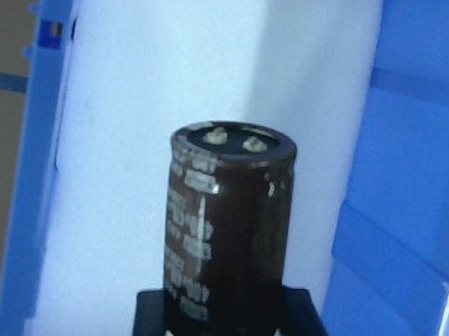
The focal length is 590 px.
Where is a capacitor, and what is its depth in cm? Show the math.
Position in the image: (225, 241)
Opposite edges: (165, 235), (286, 243)
Apparent span = √((286 − 165)² + (243 − 235)²) = 121 px
Real span ≈ 3.1 cm
Distance = focal length × real span ÷ apparent span = 590 × 3.1 ÷ 121 = 15.1 cm
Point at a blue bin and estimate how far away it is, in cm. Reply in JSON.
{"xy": [429, 223], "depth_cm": 30.3}
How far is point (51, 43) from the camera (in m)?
0.241
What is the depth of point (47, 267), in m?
0.352
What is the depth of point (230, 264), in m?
0.145
